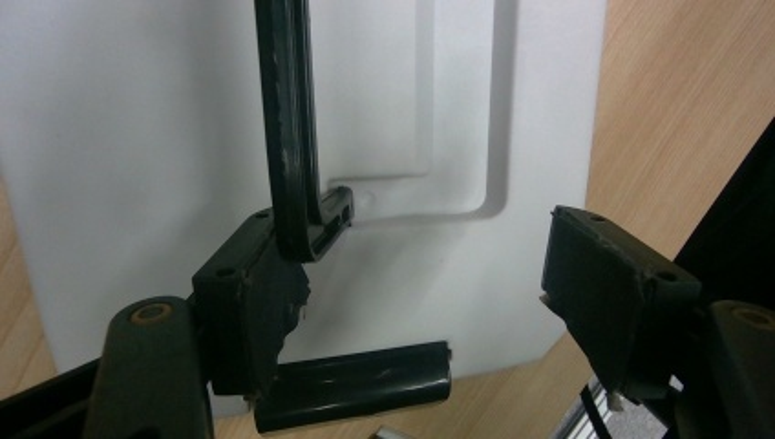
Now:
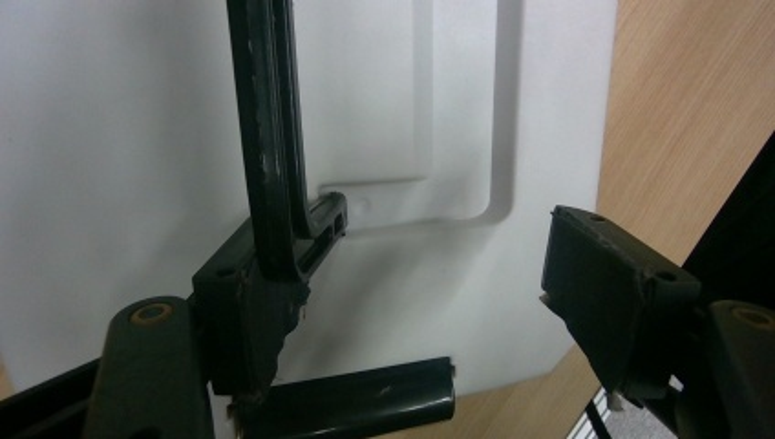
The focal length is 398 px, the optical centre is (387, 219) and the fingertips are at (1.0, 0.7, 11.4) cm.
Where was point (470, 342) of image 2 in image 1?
[466, 328]
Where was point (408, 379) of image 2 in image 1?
[407, 361]
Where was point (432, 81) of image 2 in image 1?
[433, 85]
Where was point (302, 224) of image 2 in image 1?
[315, 212]
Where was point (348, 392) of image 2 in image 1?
[350, 372]
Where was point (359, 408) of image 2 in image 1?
[361, 387]
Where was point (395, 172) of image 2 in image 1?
[397, 169]
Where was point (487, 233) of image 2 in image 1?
[482, 227]
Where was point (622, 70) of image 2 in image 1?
[613, 76]
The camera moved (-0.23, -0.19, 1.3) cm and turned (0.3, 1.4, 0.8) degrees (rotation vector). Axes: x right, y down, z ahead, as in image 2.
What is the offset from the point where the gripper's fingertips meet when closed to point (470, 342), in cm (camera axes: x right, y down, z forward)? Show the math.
Same point in image 1: (466, 328)
Lens distortion: small, but the shift is too small to rely on once the turn is undone
Estimated depth ~ 16.0 cm
Right of the camera = (x - centre x) * depth / focal length = (470 - 387) * 16.0 / 398 = 3.3 cm
Down from the camera = (y - centre y) * depth / focal length = (342 - 219) * 16.0 / 398 = 4.9 cm
From the fingertips = (right, down, depth) - fingertips = (3.3, 4.9, 16.0) - (1.0, 0.7, 11.4) = (2.3, 4.2, 4.6) cm
Between the fingers? no
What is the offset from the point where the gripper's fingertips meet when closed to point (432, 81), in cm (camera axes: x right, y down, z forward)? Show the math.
Same point in image 1: (433, 85)
Lens distortion: small
Corrected for the turn = (433, 85) rotated by (-0.3, -1.4, -0.8) degrees = (421, 87)
Disparity in x = 421 - 432 = -11 px
Pixels from centre = 421 - 387 = 34 px
Depth = (focal length * move right - pixels from centre * move ahead) / disparity = (398 * (-0.23) - 34 * 1.3) / (-11) = (-91.54 - 44.2) / (-11) = -135.74 / (-11) = 12.3 cm
Right of the camera = (x - centre x) * depth / focal length = (432 - 387) * 12.3 / 398 = 1.4 cm
Down from the camera = (y - centre y) * depth / focal length = (81 - 219) * 12.3 / 398 = -4.3 cm
From the fingertips = (right, down, depth) - fingertips = (1.4, -4.3, 12.3) - (1.0, 0.7, 11.4) = (0.4, -5.0, 0.9) cm
Between the fingers? no
